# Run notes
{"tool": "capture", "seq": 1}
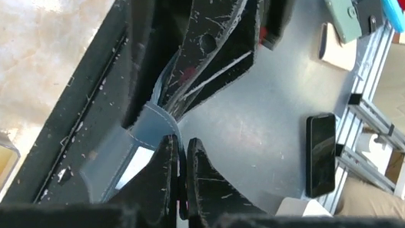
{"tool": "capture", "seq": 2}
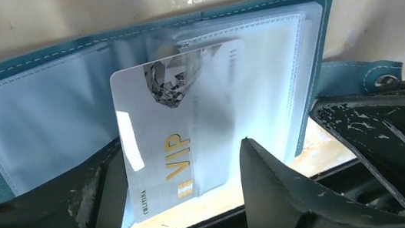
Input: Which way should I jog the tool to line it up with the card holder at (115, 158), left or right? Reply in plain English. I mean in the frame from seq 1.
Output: Measured against the claw, the card holder at (115, 158) lies left.
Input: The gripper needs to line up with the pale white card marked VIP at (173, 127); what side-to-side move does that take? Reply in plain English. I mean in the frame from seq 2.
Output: The left-right offset of the pale white card marked VIP at (173, 127) with respect to the end effector is 0.3 centimeters to the left.
